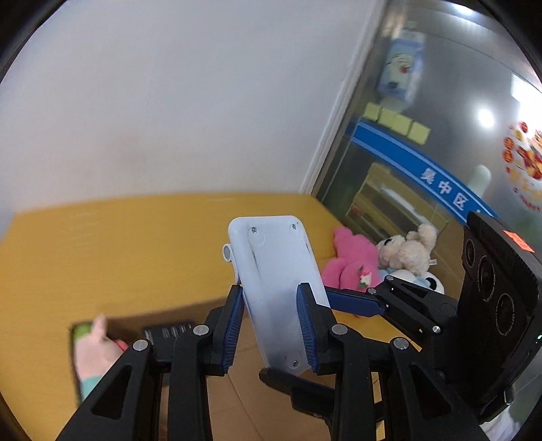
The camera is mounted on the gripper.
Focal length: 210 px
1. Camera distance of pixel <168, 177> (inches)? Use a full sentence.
From where the picture was taken, pixel <168, 177> is about 24.6 in away.
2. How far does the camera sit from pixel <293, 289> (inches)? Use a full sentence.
The distance from the camera to pixel <293, 289> is 4.7 in.
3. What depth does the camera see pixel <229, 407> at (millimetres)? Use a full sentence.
The estimated depth of pixel <229, 407> from the camera is 256 mm.
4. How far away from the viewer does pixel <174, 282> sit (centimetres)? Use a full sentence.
From the lens, pixel <174, 282> is about 42.6 cm away.
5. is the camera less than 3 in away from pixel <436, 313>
No
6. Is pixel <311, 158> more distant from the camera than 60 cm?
Yes
